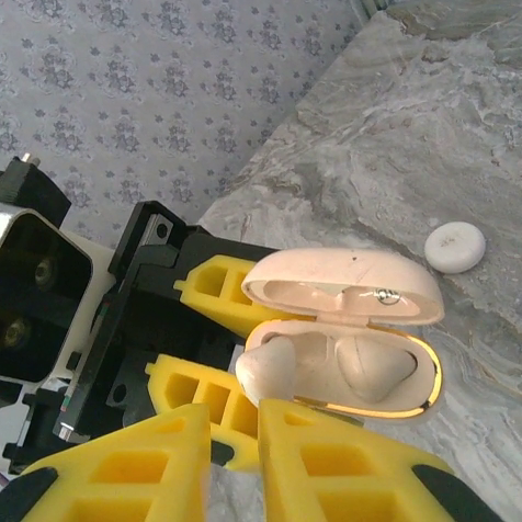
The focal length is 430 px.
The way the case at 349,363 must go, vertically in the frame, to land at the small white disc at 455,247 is up.
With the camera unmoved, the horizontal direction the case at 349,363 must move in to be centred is left.
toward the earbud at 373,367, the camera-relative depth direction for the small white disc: closer
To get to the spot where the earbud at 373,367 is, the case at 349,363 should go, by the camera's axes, 0.5 cm to the right, 0.0 cm down and 0.3 cm back.
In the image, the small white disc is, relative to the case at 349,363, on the right.
